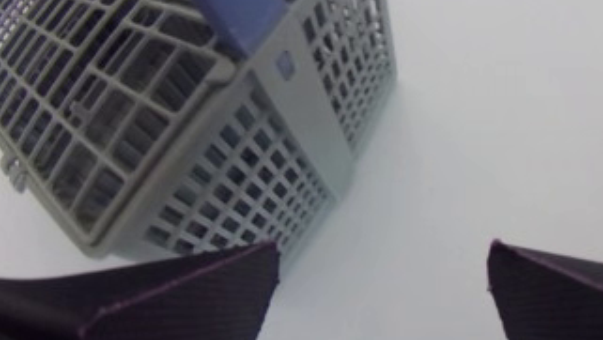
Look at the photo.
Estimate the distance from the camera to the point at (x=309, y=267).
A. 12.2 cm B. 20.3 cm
B. 20.3 cm
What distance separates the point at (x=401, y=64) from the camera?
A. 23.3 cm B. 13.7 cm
A. 23.3 cm
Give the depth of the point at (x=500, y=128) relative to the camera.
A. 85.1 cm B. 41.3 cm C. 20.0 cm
C. 20.0 cm
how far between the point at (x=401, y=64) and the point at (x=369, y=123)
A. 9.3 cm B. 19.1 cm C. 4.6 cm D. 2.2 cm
C. 4.6 cm
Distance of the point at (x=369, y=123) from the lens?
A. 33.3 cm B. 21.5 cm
B. 21.5 cm
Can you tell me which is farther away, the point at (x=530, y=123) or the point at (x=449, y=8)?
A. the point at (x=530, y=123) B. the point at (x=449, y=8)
B. the point at (x=449, y=8)
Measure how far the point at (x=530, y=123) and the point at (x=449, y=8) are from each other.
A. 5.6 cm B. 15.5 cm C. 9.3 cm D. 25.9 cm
C. 9.3 cm
